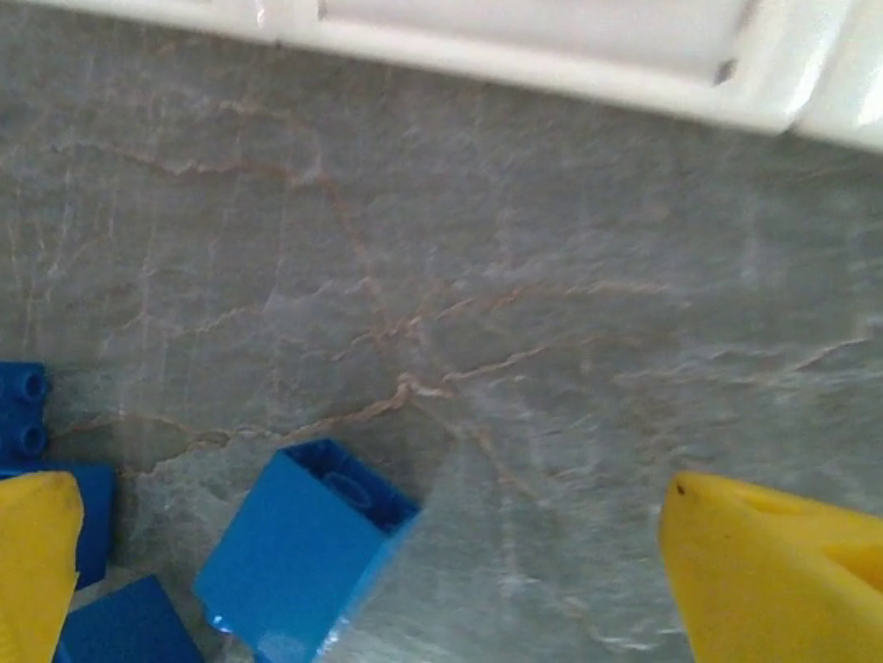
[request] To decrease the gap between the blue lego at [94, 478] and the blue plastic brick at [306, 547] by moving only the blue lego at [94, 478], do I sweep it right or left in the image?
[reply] Right.
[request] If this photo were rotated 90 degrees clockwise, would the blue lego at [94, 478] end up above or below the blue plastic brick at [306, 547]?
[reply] Above.
